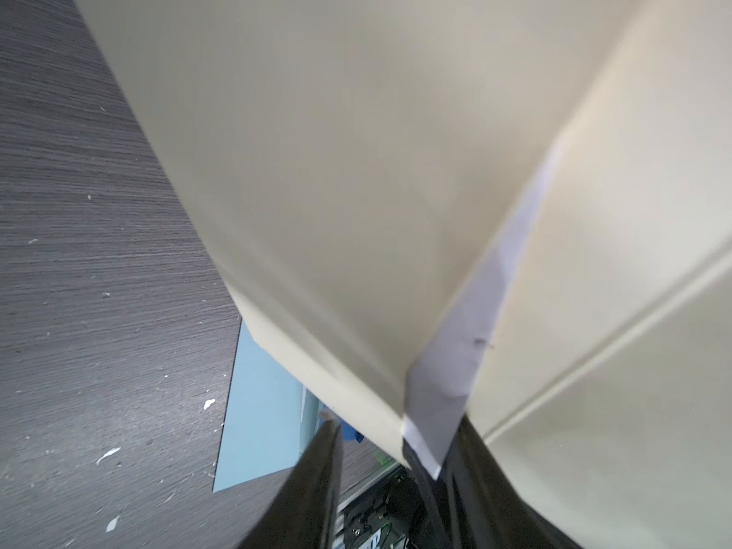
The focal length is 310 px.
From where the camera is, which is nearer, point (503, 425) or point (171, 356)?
point (503, 425)

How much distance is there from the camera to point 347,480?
1.522 ft

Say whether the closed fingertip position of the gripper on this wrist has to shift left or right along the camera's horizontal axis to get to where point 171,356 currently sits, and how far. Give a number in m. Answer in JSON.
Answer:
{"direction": "left", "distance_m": 0.183}

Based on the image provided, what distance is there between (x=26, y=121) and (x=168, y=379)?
0.676ft

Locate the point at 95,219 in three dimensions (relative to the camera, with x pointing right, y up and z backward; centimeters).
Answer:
(-20.5, 4.0, -25.2)

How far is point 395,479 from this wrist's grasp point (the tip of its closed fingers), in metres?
0.494

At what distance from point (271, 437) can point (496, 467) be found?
356 millimetres

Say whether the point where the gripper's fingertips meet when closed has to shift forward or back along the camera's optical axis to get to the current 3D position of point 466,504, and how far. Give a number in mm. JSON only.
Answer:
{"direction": "back", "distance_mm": 21}

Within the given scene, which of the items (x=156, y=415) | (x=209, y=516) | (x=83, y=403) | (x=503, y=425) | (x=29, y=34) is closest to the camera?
(x=503, y=425)

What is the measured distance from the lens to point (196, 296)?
303 mm

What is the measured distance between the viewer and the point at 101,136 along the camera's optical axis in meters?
0.247

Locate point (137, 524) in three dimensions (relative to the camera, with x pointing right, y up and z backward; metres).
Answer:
(-0.201, -0.208, -0.299)

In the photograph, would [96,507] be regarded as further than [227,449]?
No

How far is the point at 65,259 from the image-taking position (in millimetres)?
244

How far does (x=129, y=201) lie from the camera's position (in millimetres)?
263

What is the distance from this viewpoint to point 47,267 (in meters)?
0.240

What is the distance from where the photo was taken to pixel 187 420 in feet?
1.024

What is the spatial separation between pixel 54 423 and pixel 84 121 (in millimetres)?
212

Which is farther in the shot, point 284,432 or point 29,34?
point 284,432

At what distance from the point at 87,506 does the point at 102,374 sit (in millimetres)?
102

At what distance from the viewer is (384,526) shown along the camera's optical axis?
0.501m

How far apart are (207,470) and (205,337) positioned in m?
0.130

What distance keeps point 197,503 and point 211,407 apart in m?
0.090

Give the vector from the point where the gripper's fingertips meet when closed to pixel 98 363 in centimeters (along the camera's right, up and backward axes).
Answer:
(-21.9, -1.9, -16.9)

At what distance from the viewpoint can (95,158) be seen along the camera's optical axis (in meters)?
0.247

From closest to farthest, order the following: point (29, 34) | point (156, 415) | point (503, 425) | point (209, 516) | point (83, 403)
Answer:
point (503, 425), point (29, 34), point (83, 403), point (156, 415), point (209, 516)

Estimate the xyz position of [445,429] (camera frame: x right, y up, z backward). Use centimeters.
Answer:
(2.6, -4.5, -9.6)
